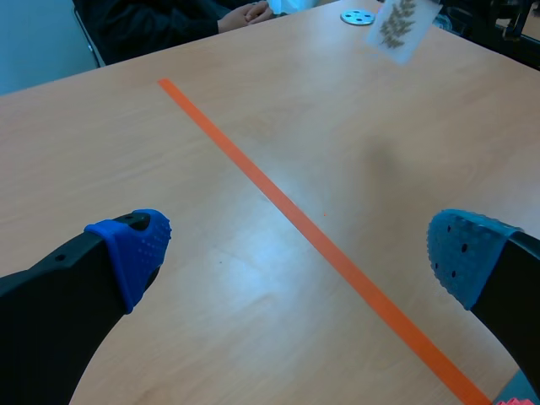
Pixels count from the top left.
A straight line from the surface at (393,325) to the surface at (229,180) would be two hundred forty-two millimetres long.
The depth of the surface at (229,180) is four hundred ten millimetres.
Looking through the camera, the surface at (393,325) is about three hundred seven millimetres away.
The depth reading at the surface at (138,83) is five hundred thirty-two millimetres.
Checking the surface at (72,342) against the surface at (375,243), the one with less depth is the surface at (72,342).
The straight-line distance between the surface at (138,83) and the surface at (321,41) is three hundred fifty-three millimetres.
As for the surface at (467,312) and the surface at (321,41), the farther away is the surface at (321,41).
